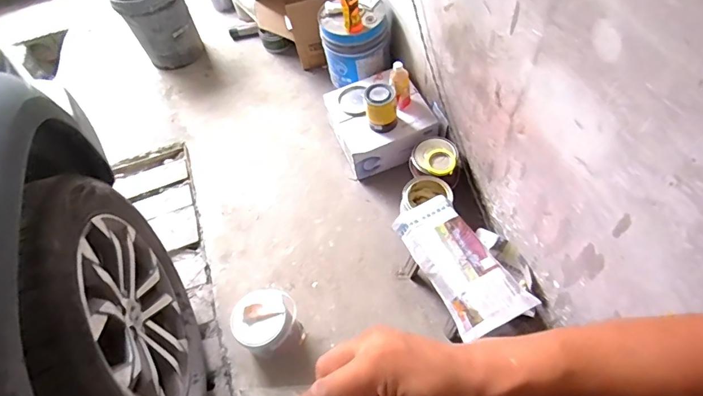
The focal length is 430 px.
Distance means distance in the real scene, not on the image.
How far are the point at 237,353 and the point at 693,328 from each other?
1259mm

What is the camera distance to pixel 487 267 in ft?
3.706

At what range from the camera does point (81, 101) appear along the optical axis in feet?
6.927

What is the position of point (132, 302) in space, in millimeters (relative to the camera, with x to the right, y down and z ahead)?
(-550, 261, 1101)

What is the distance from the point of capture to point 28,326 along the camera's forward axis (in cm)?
72.7

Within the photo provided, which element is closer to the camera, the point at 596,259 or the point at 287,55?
the point at 596,259

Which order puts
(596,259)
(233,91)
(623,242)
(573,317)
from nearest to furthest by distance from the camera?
(623,242) < (596,259) < (573,317) < (233,91)

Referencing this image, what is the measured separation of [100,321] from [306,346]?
1.910 ft

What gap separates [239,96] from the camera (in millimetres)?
2014

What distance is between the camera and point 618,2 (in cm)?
64.5

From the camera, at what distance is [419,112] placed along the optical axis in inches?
62.04

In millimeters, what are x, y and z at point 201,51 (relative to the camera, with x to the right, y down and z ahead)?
(-751, -735, 2166)

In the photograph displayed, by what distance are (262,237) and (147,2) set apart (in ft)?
3.854

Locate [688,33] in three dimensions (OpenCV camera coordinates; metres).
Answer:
(0.451, -0.221, 0.562)

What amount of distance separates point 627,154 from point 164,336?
3.830 feet

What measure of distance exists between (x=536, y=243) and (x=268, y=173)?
1.012m

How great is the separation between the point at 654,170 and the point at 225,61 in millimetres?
1941

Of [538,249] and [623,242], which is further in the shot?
[538,249]

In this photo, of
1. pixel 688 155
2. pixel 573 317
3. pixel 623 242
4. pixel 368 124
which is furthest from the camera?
pixel 368 124

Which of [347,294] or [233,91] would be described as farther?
[233,91]

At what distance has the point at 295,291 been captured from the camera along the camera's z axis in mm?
1436

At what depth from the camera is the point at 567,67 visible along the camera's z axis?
814mm

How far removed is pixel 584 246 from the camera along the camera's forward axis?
3.224 feet
